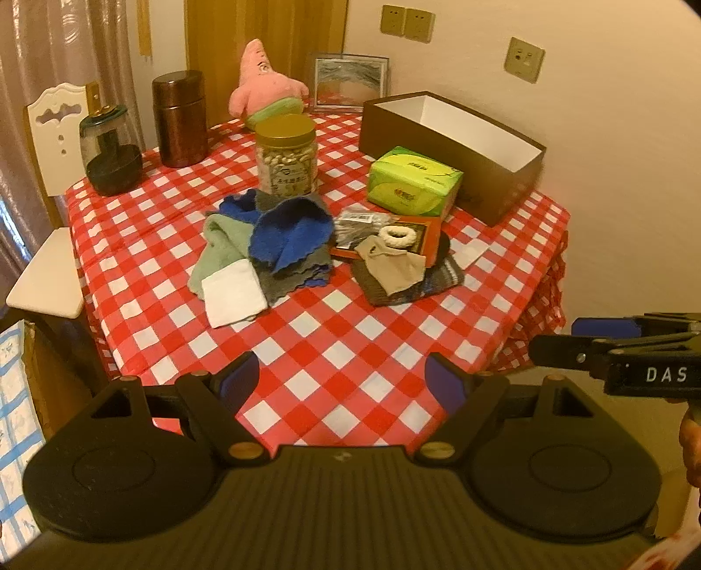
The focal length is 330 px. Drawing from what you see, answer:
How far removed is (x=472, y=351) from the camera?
365 millimetres

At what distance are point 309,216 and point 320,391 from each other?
0.228 m

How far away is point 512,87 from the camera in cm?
58.5

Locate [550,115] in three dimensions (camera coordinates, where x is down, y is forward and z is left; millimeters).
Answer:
(-362, 555, -467)

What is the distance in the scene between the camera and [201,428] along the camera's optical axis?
0.068m

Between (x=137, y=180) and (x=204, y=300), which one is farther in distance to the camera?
(x=137, y=180)

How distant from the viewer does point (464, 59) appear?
0.628 m

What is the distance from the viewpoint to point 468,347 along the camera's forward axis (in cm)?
37.1

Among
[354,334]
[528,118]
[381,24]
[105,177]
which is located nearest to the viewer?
[354,334]

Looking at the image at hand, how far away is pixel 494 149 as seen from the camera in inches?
26.58

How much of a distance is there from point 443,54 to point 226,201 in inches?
25.89

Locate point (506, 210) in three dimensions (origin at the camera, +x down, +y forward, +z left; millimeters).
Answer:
(-127, 554, -311)

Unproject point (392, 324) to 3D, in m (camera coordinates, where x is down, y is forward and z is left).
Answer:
(0.057, 0.391, -0.061)

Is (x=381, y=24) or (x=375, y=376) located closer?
(x=375, y=376)

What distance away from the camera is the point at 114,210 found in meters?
0.488

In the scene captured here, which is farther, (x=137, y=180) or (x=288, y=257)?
(x=137, y=180)

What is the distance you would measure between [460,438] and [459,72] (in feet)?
2.794

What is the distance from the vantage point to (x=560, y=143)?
0.572 meters

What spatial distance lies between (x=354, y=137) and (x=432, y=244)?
0.428m

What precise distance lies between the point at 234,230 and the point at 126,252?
199mm

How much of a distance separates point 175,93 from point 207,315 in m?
0.446

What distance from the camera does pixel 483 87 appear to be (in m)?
0.640

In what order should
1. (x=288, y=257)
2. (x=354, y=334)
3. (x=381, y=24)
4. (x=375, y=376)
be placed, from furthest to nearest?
(x=381, y=24), (x=288, y=257), (x=354, y=334), (x=375, y=376)
